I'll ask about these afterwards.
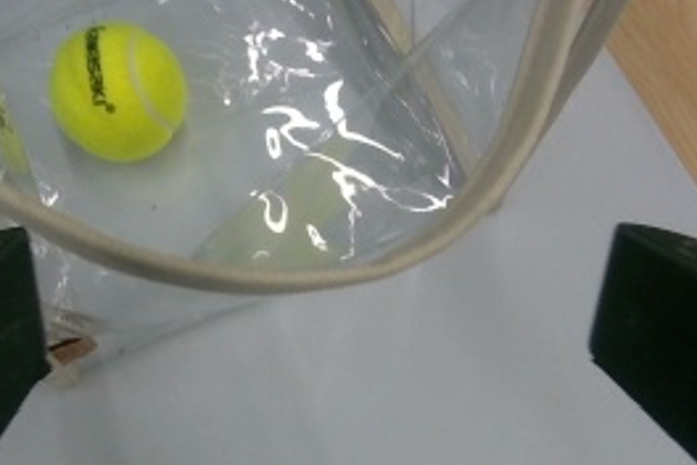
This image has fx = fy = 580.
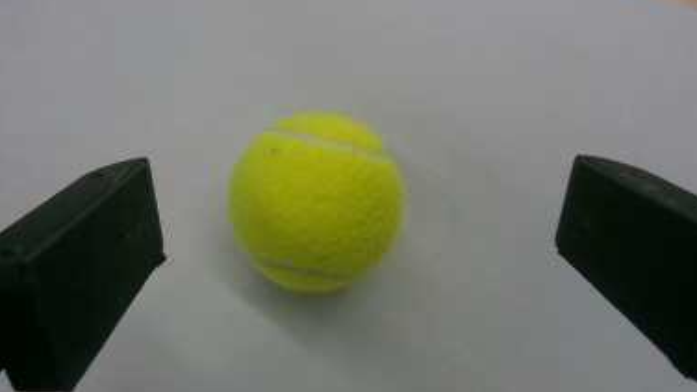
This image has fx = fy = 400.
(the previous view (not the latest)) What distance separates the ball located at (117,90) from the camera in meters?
0.272m.

